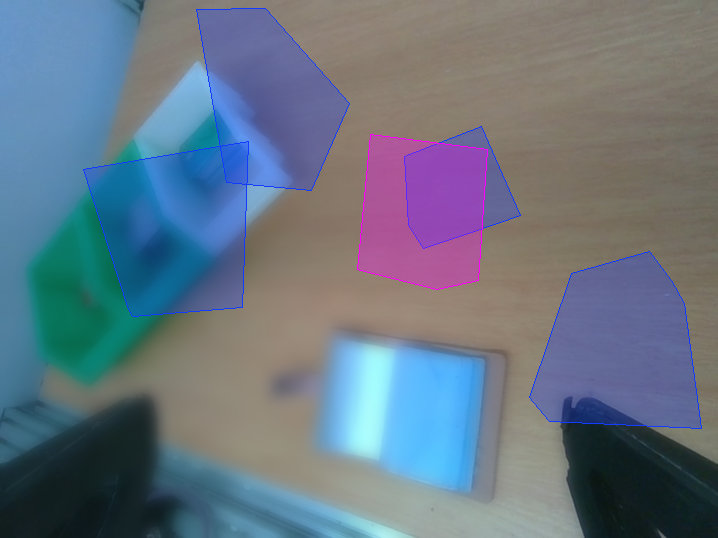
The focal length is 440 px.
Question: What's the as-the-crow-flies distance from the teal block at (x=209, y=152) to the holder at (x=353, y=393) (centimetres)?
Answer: 32.5 centimetres.

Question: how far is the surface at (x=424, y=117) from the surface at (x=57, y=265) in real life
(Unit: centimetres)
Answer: 50.6 centimetres.

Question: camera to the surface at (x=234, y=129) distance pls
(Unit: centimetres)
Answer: 42.1 centimetres.

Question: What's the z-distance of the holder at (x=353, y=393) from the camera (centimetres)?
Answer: 36.9 centimetres.

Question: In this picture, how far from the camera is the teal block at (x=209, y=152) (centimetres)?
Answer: 51.2 centimetres.

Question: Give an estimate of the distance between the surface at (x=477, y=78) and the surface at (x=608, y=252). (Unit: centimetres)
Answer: 19.1 centimetres.

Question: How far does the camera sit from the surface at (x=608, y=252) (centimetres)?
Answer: 30.5 centimetres.

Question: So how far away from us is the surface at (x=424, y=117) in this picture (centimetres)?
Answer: 41.0 centimetres.

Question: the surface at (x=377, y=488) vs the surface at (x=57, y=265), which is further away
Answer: The surface at (x=57, y=265).

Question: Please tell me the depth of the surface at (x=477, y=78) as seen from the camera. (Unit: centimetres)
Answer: 39.0 centimetres.

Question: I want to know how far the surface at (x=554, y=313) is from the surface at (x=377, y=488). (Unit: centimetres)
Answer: 19.4 centimetres.

